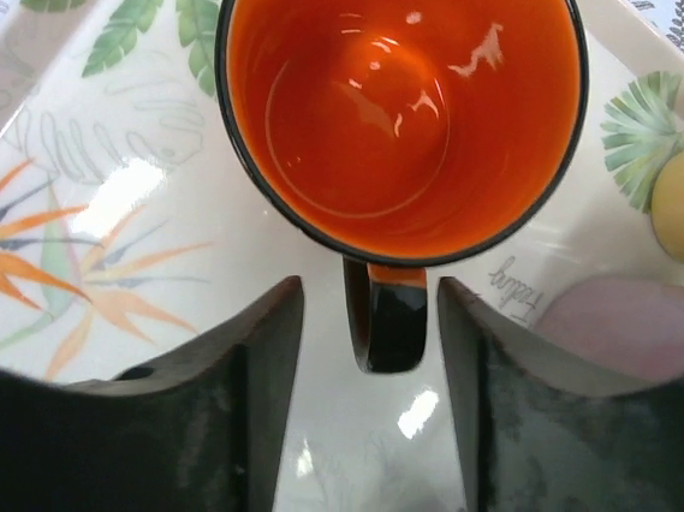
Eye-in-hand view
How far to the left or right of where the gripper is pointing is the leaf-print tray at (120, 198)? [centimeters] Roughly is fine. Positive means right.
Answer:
-9
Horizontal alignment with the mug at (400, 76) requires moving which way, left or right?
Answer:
right
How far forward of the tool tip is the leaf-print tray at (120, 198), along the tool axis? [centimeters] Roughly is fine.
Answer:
4
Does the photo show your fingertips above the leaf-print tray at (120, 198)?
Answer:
no
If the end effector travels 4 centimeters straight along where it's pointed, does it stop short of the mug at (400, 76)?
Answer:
yes
